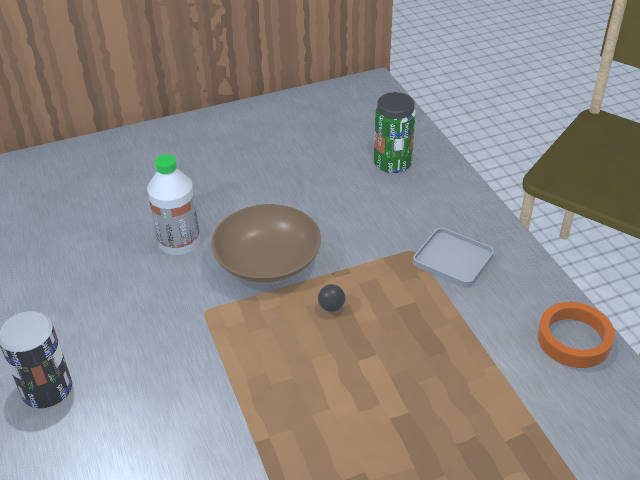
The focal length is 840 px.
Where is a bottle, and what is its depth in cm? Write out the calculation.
Position in the image: (173, 208)
Edge pixels: (151, 208), (194, 200)
Size in pixels = sqrt((194 - 151)**2 + (208 - 200)**2) = 44 px
Physical size ~ 6.3 cm
Distance from the camera = focal length * physical size / size in pixels = 840 * 6.3 / 44 = 120.3 cm
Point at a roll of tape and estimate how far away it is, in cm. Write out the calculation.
Position in the image: (569, 353)
Edge pixels: (540, 323), (611, 346)
Size in pixels = sqrt((611 - 540)**2 + (346 - 323)**2) = 75 px
Physical size ~ 9.7 cm
Distance from the camera = focal length * physical size / size in pixels = 840 * 9.7 / 75 = 108.6 cm
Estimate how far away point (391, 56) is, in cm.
340.1
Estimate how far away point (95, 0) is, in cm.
138.9
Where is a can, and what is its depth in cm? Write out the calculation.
Position in the image: (35, 359)
Edge pixels: (19, 313), (51, 406)
Size in pixels = sqrt((51 - 19)**2 + (406 - 313)**2) = 98 px
Physical size ~ 13.1 cm
Distance from the camera = focal length * physical size / size in pixels = 840 * 13.1 / 98 = 112.3 cm
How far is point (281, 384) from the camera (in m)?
1.11
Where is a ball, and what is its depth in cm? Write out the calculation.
Position in the image: (331, 298)
Edge pixels: (318, 298), (345, 298)
Size in pixels = 345 - 318 = 27 px
Physical size ~ 3.8 cm
Distance from the camera = focal length * physical size / size in pixels = 840 * 3.8 / 27 = 118.2 cm
